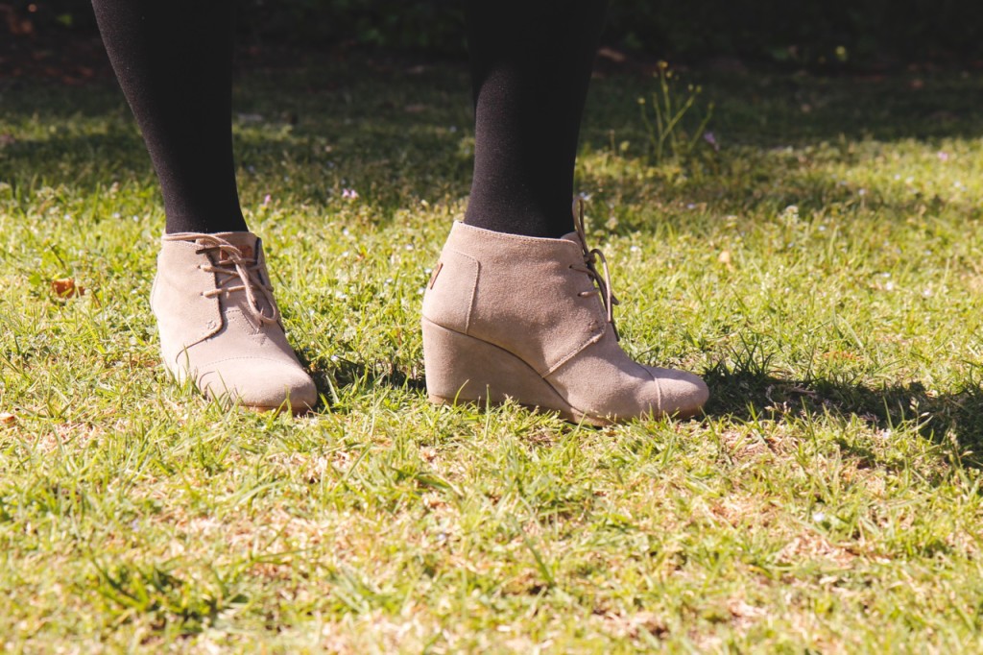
The camera sees the shoelace at pixel x=592, y=269 at a depth of 115.5 cm.
distance from the boot sole at pixel x=487, y=376 to the boot toe cap at pixel x=259, y=383 is roughly 18.4 cm
The distance between the lens and the beige suede ankle boot at pixel x=537, y=332 is 113.4 cm.
The range from the camera to the boot sole at pixel x=487, y=376 is 115.9 cm.
